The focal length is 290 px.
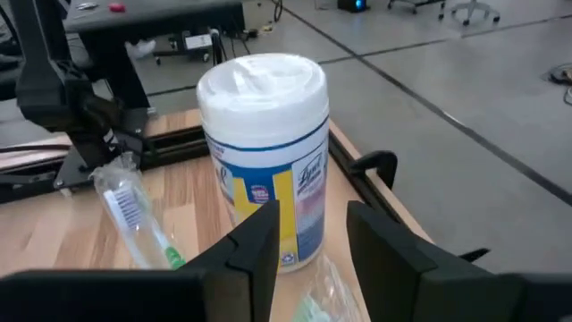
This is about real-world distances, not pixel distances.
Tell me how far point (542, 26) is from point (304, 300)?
472.7 cm

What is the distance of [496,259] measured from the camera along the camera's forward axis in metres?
1.233

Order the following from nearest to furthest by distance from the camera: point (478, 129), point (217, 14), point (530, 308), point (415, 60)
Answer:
1. point (530, 308)
2. point (217, 14)
3. point (478, 129)
4. point (415, 60)

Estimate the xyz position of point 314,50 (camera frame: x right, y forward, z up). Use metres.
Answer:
(0.334, 3.336, 1.282)

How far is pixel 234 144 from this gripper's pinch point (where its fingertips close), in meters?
0.122

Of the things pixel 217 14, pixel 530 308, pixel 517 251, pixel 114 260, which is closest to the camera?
pixel 530 308

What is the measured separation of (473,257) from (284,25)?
13.704 ft

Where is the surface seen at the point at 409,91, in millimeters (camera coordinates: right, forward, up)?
(1053, 2441, 593)

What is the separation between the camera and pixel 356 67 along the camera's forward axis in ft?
9.489

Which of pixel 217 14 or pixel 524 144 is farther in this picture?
pixel 524 144

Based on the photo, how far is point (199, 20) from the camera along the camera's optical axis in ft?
2.749

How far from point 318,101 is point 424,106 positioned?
2.304 m

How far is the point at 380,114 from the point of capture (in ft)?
7.178

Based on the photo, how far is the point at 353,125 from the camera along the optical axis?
6.907 feet

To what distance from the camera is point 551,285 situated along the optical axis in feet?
0.112

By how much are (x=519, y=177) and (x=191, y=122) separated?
70.94 inches

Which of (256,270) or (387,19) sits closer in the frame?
(256,270)

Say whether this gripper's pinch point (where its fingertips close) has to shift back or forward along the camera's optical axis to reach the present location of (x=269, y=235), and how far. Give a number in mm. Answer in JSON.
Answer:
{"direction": "back", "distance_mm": 31}

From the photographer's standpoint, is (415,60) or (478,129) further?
(415,60)

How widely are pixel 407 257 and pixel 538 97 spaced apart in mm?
2959

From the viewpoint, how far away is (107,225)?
400 mm

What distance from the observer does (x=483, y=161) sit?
1.714m

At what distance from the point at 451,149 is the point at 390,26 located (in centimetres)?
268.5

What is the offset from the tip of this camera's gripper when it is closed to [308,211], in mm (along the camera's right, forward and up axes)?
(12, 167, -29)

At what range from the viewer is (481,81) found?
2.491m

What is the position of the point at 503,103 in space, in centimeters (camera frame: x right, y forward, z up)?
(167.3, 220.0, 44.8)

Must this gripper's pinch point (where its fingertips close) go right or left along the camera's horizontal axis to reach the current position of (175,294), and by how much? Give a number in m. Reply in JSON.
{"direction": "left", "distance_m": 0.024}
